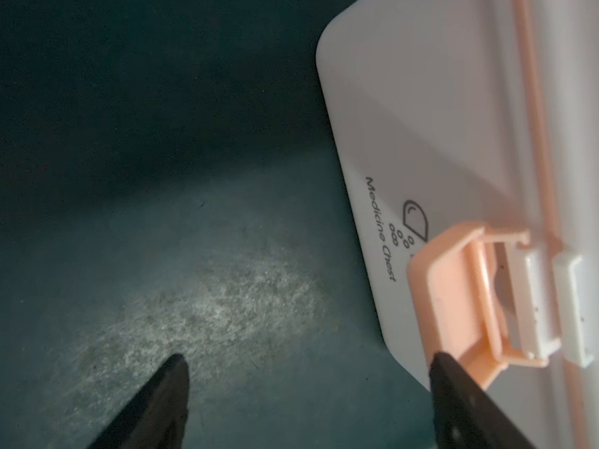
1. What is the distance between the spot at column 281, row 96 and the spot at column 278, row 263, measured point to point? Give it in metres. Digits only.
0.088
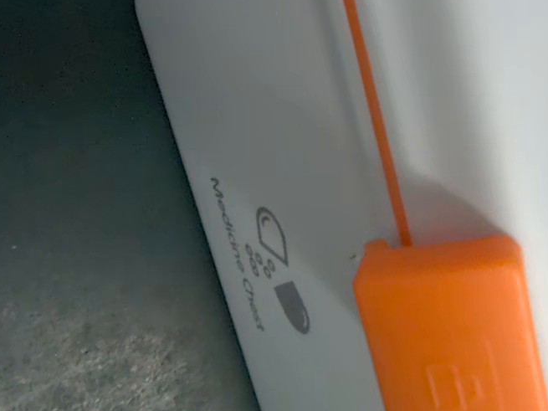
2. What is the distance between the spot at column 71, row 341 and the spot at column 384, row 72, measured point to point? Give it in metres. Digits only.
0.155
